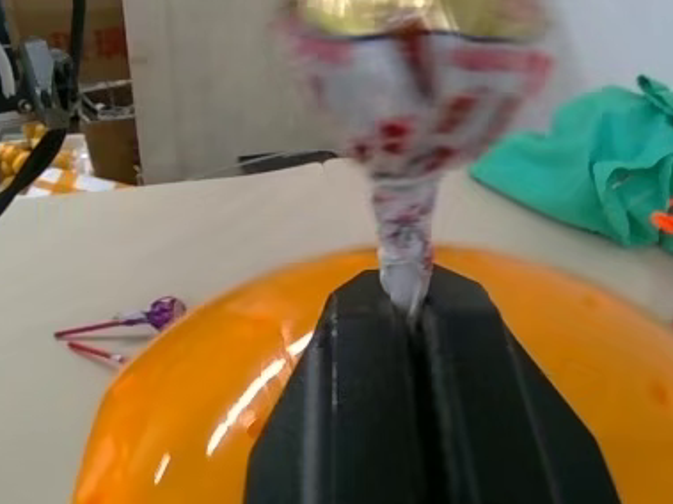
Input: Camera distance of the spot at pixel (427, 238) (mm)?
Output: The depth is 86 millimeters.
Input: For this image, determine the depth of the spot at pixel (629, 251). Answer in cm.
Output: Around 58.0 centimeters.
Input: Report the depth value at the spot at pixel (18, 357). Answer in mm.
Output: Its depth is about 454 millimeters.
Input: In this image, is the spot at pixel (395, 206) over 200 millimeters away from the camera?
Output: no
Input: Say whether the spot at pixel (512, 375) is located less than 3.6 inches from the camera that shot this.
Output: yes
